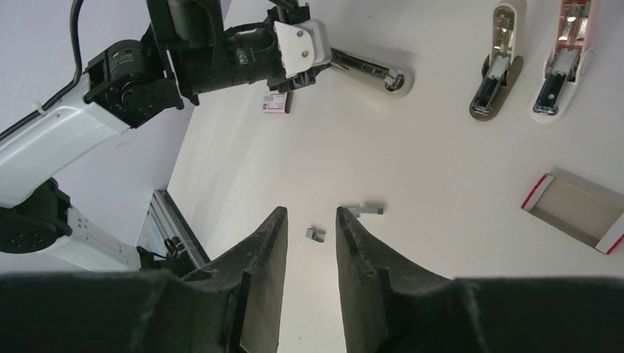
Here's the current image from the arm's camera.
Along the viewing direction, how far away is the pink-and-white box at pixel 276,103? I'd say 55.2 centimeters.
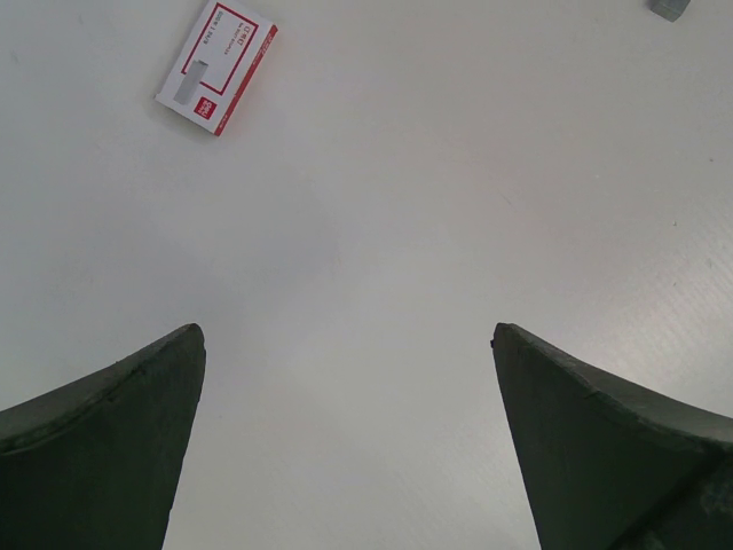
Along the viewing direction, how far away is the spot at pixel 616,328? I'd say 26.7 centimeters.
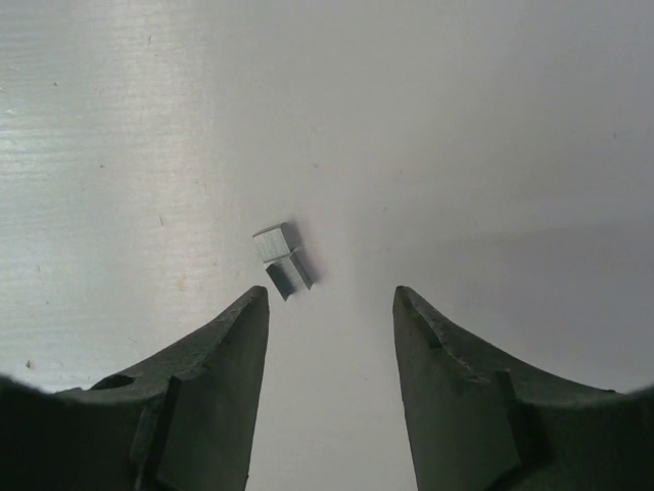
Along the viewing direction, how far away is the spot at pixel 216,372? I'd say 8.3 centimeters.
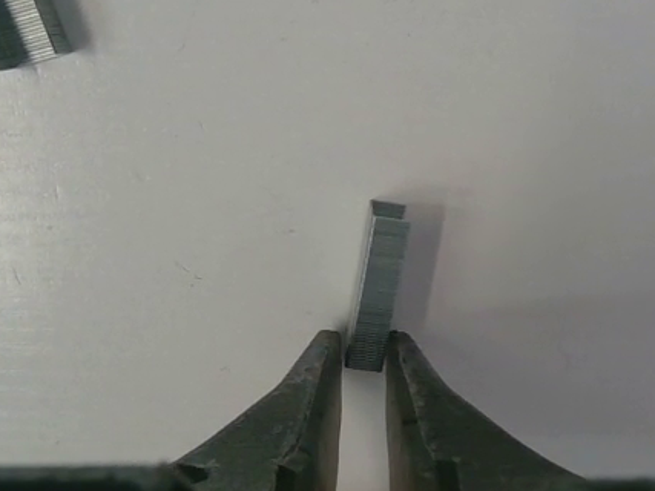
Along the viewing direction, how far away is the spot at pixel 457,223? I'd say 14.1 centimeters.
